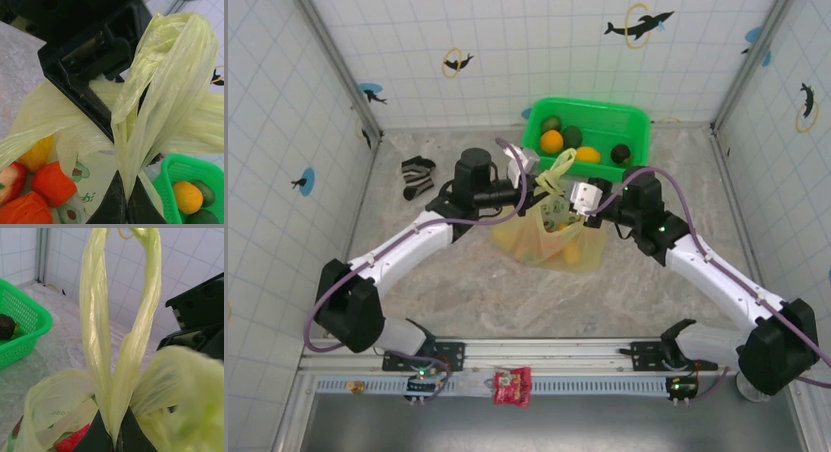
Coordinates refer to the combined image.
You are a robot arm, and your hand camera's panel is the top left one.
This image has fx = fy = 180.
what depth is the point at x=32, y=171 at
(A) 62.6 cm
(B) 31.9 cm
(B)
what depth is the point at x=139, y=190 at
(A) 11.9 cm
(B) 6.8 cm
(B)
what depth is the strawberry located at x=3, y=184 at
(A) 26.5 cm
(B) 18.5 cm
(A)
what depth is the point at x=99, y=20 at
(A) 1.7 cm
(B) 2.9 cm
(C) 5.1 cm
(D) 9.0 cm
(D)
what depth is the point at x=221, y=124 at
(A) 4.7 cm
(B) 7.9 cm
(B)
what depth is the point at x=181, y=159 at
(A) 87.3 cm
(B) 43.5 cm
(B)
